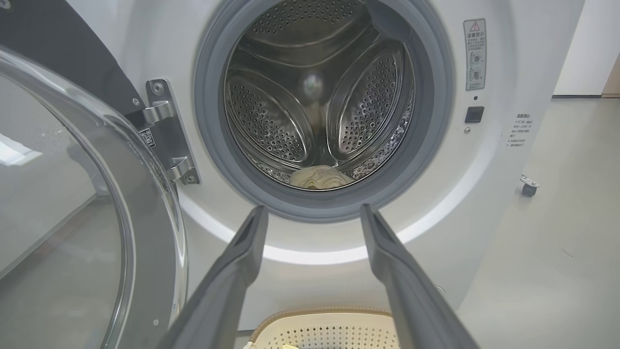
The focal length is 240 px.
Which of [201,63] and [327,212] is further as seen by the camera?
[327,212]

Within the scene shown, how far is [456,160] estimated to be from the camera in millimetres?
350

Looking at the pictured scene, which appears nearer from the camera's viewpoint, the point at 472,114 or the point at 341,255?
the point at 472,114

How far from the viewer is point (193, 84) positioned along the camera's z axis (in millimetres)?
286

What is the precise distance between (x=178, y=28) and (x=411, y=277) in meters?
0.33

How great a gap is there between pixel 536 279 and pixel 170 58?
3.143 ft

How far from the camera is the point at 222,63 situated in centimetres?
27.4

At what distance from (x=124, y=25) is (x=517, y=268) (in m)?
0.99

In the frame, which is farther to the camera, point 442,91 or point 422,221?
point 422,221

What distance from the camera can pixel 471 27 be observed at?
264 millimetres

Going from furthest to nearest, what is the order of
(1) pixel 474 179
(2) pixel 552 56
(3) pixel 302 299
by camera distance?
(3) pixel 302 299
(1) pixel 474 179
(2) pixel 552 56

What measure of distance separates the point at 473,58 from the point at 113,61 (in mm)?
401

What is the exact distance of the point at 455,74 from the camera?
0.29m

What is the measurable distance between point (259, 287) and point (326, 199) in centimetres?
21.0

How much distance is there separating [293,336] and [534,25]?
584 mm

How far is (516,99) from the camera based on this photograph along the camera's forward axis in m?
0.29

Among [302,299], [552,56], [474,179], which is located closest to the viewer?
[552,56]

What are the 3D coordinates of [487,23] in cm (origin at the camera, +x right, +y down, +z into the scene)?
(20.7, -19.4, 26.0)

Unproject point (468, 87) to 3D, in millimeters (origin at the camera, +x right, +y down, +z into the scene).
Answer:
(207, -134, 299)

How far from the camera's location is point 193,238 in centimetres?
37.7

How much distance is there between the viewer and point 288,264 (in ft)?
1.36

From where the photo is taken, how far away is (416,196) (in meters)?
0.38

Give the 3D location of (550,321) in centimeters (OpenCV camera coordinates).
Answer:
(57.0, 31.1, 52.7)
